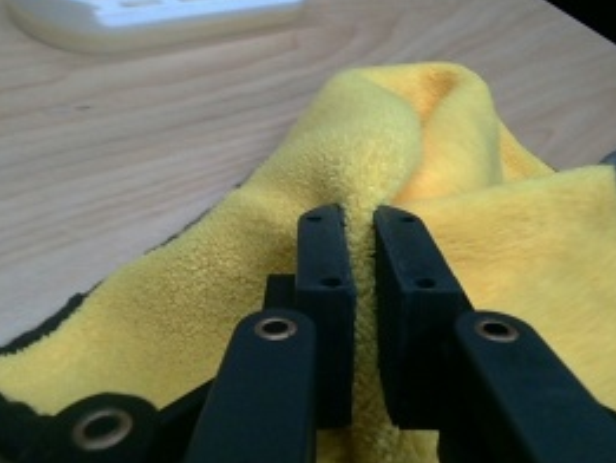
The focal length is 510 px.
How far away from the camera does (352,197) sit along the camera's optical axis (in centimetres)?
12.4

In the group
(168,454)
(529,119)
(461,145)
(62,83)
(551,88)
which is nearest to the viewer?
(168,454)

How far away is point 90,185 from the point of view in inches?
7.12

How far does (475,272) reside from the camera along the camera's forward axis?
5.03 inches

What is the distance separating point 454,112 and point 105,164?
135 mm

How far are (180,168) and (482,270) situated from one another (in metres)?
0.121

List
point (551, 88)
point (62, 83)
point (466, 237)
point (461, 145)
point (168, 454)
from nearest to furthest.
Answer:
point (168, 454) → point (466, 237) → point (461, 145) → point (62, 83) → point (551, 88)

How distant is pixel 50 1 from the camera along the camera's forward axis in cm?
20.7

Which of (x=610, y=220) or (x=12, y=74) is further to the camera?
(x=12, y=74)

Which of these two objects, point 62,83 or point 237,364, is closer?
point 237,364

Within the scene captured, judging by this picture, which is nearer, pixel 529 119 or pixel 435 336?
pixel 435 336

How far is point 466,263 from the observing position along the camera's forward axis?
0.129 m

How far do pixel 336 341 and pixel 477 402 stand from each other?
0.078 ft

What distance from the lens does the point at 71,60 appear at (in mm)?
221

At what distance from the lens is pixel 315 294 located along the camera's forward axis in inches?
3.11

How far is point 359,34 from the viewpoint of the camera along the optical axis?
1.047 feet

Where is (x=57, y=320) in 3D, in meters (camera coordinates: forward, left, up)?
(0.132, 0.064, -0.023)

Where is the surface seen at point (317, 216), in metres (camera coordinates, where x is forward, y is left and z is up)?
(0.109, -0.002, 0.003)

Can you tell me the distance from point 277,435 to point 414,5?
1.259ft

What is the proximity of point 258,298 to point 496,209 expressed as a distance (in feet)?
0.213

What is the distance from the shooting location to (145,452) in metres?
0.055

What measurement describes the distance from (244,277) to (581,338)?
3.20 inches

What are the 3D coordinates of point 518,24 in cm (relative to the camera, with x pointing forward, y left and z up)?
(41.8, -17.4, 17.1)
